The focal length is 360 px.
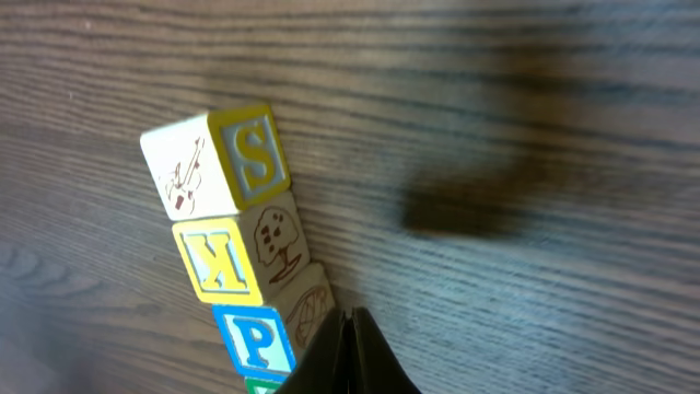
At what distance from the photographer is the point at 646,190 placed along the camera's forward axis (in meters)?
0.08

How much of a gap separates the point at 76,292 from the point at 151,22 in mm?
193

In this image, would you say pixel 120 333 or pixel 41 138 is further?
pixel 120 333

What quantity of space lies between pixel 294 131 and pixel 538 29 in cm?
7.5

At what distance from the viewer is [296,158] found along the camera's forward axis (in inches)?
4.84

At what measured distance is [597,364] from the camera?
10.3 cm

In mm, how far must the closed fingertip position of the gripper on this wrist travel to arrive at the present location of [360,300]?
38

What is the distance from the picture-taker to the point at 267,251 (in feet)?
0.37

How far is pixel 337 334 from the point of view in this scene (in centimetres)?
7.5

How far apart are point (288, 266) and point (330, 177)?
34 millimetres

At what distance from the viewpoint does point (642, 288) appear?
0.300ft

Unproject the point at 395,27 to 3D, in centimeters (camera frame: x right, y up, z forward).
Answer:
(1.3, 4.5, 9.6)

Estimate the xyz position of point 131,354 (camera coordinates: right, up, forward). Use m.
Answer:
(-0.138, -0.102, 0.226)

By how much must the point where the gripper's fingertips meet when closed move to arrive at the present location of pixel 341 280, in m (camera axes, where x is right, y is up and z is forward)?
(-0.002, 0.003, 0.038)

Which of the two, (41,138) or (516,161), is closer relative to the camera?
(516,161)

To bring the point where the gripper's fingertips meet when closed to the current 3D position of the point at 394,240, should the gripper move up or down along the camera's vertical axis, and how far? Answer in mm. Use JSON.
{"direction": "up", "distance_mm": 20}

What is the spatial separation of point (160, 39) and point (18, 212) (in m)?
0.18

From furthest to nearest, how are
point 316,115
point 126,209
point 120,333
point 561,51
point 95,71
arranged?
point 120,333, point 126,209, point 95,71, point 316,115, point 561,51

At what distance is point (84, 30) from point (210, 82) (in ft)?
0.22

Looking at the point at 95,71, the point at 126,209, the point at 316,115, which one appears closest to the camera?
the point at 316,115

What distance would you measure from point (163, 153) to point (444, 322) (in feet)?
0.34

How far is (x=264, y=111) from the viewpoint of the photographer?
0.12 meters

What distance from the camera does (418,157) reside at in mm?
105

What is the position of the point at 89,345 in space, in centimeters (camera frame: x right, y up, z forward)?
(-18.3, -10.6, 24.9)

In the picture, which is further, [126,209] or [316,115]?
[126,209]

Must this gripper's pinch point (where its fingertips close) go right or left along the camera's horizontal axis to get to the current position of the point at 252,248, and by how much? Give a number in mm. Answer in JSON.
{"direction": "left", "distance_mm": 28}

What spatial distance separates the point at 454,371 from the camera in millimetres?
125
